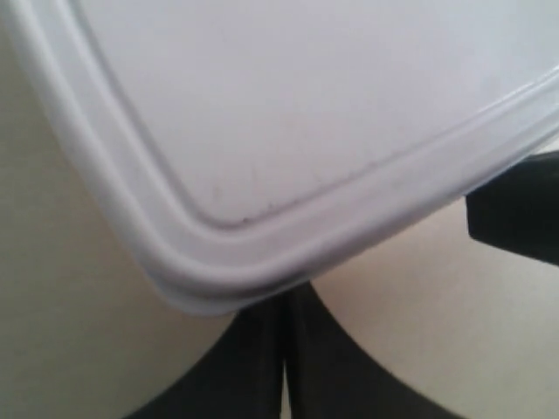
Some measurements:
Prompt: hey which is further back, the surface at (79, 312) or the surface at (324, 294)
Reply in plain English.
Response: The surface at (324, 294) is further away.

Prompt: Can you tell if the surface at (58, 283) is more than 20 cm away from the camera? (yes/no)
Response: No.

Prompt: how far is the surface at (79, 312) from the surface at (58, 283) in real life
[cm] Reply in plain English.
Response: That's roughly 1.2 cm.

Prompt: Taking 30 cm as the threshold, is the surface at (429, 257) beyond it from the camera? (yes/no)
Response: No.

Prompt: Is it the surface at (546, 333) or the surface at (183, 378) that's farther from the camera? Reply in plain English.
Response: I'd go with the surface at (546, 333).

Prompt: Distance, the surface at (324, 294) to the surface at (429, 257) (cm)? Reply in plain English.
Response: I get 4.7 cm.

